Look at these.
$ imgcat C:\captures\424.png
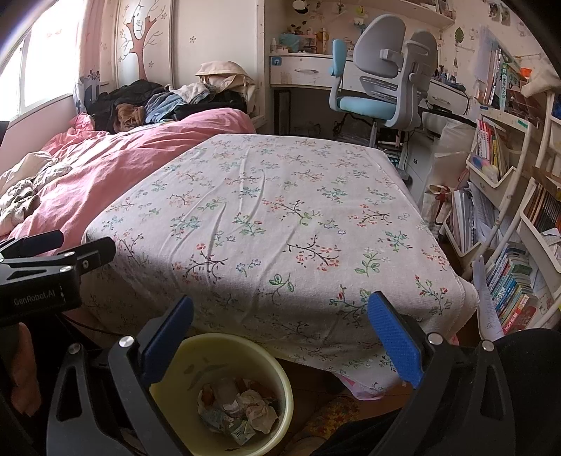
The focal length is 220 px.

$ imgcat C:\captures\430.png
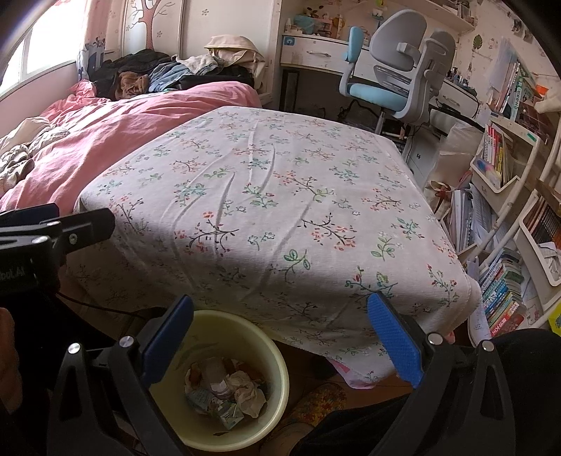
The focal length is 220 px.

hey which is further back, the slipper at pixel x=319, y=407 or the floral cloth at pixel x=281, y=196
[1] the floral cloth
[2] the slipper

2

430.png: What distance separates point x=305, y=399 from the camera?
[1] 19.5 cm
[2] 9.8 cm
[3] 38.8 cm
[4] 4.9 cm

3

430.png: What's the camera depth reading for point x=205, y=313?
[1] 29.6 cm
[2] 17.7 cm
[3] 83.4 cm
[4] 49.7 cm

1

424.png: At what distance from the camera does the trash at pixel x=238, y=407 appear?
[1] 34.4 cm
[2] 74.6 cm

1

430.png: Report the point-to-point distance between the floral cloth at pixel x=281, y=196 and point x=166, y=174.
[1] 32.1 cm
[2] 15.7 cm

2

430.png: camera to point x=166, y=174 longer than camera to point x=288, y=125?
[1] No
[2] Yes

1

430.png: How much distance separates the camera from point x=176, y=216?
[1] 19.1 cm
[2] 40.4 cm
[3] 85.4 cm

1

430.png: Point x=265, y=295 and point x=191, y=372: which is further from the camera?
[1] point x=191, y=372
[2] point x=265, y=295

1

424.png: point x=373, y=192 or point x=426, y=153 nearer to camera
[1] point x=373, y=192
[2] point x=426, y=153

1

